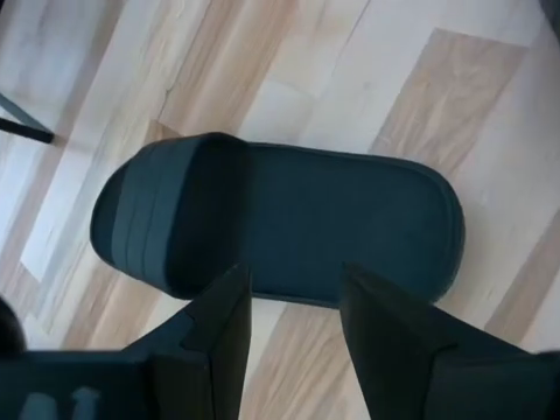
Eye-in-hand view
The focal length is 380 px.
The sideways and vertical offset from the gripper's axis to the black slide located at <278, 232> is 2 millimeters left and 22 millimeters down.
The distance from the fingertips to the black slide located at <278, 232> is 90 millimeters.
